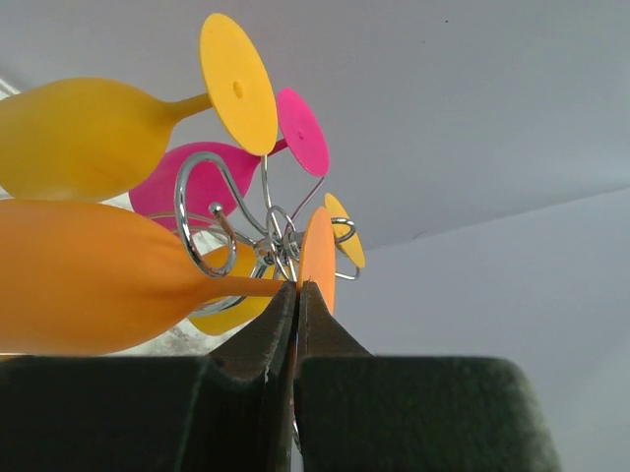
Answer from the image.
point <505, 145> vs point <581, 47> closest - point <581, 47>
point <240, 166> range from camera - 0.332 metres
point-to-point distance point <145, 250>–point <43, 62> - 0.447 metres
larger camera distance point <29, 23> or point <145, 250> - point <29, 23>
